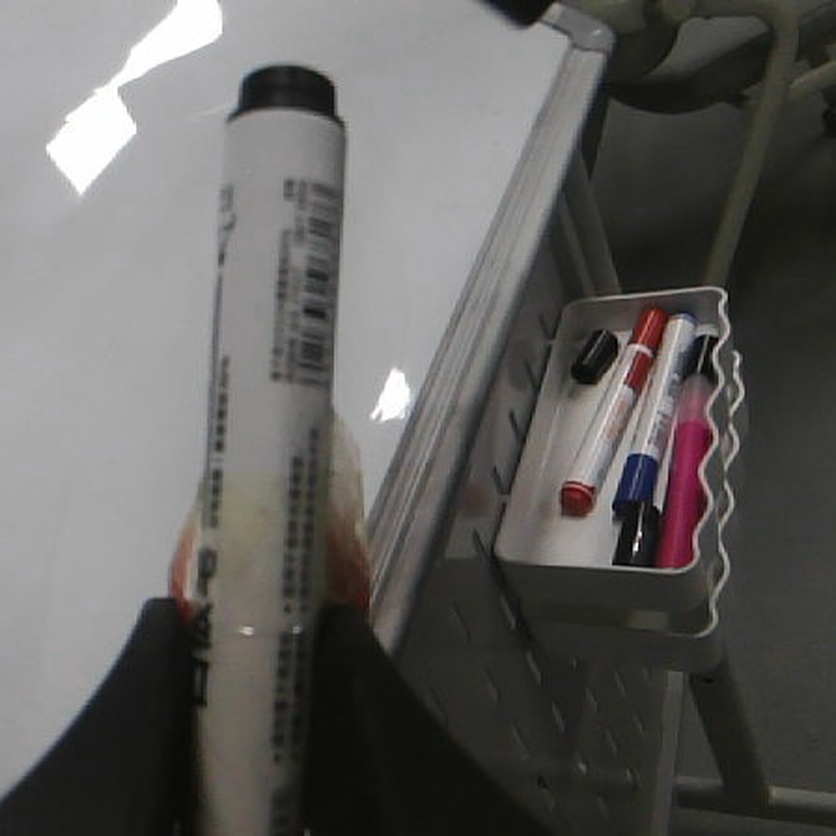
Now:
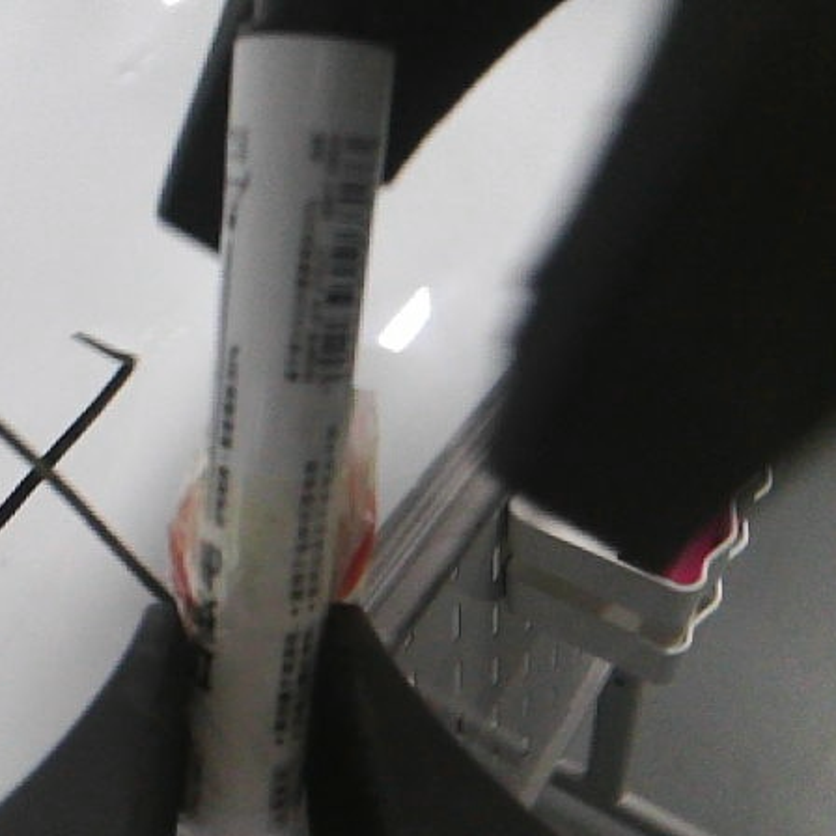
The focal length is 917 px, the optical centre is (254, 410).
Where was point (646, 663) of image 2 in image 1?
[690, 655]
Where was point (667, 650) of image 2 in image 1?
[700, 634]
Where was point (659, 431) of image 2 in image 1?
moved
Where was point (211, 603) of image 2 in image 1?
moved
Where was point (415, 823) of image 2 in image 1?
on the gripper
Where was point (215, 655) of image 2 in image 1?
moved
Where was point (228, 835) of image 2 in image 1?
moved
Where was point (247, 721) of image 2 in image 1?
moved
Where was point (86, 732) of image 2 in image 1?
on the gripper
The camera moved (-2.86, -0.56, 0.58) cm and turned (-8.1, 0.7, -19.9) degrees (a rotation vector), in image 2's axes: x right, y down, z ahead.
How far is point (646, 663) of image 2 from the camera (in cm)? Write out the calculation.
Match in image 1: (690, 655)
Lens distortion: small
Without the rotation = (690, 655) rotated by (8.1, -0.7, 19.9) degrees = (578, 647)
Parallax in x = 578 - 646 = -68 px
Pixels from centre = 578 - 254 = 324 px
Depth = (focal length * move right - pixels from centre * move ahead) / parallax = (917 * (-2.86) - 324 * 0.58) / (-68) = (-2622.62 - 187.92) / (-68) = -2810.54 / (-68) = 41.3 cm
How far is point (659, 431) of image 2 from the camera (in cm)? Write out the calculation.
Match in image 1: it moved, so can't triangulate
Depth ~ 7.1 cm
